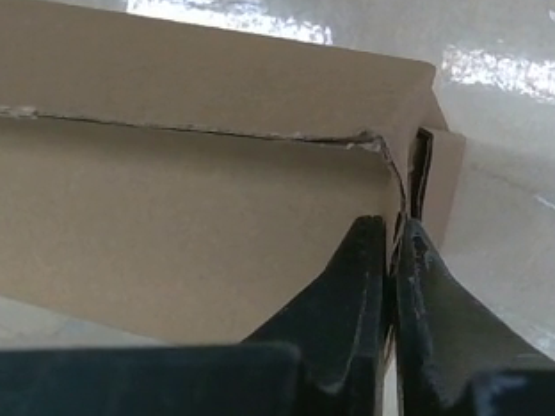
Prompt: What depth would a depth sensor at the camera report for point (495, 4)?
Response: The range from the camera to point (495, 4) is 30.9 centimeters.

Prompt: From the viewpoint of this shot, is point (180, 221) under 30 centimeters away?
Response: Yes

Prompt: Which of point (212, 205) or point (356, 320) is the shorter distance from the camera?
Response: For point (212, 205) versus point (356, 320), closer to the camera is point (356, 320).

Prompt: What's the range from the camera to point (194, 164)?
Response: The camera is separated from point (194, 164) by 16.5 centimeters.

